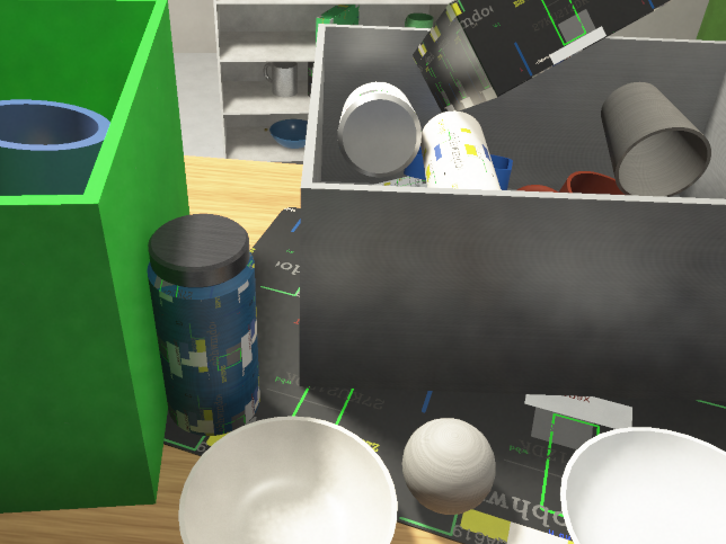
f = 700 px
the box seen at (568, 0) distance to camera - 419 millimeters
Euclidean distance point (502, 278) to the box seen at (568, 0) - 174 millimeters
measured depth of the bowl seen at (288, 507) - 436 millimeters
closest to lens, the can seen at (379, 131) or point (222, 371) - Point (222, 371)
